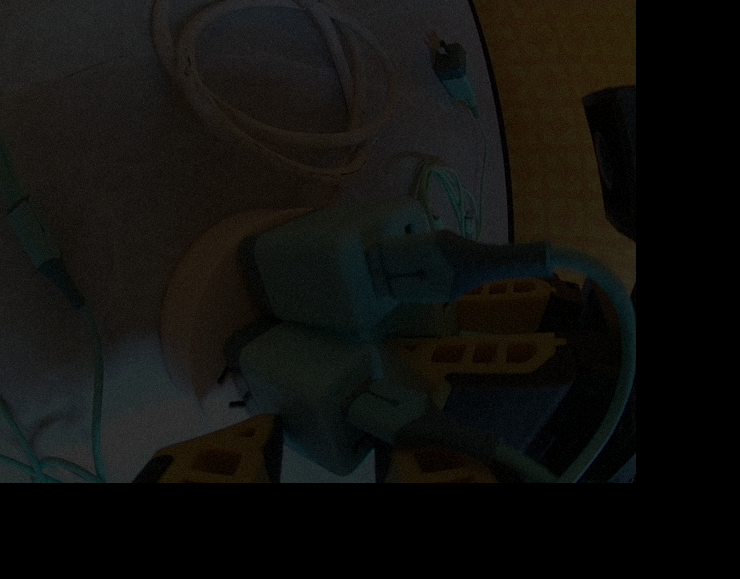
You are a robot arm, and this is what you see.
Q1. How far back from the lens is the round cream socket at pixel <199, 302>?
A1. 9.8 cm.

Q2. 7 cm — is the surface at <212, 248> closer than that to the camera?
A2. No.

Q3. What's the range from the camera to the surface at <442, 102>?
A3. 26.6 cm.

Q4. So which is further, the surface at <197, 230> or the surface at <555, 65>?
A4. The surface at <555, 65>.

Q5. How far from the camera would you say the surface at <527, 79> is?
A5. 40.3 cm.

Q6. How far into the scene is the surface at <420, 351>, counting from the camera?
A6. 9.9 cm.

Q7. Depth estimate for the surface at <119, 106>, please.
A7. 9.4 cm.

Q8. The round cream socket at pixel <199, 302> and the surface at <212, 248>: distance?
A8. 2.1 cm.

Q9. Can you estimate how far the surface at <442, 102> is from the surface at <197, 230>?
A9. 24.9 cm.

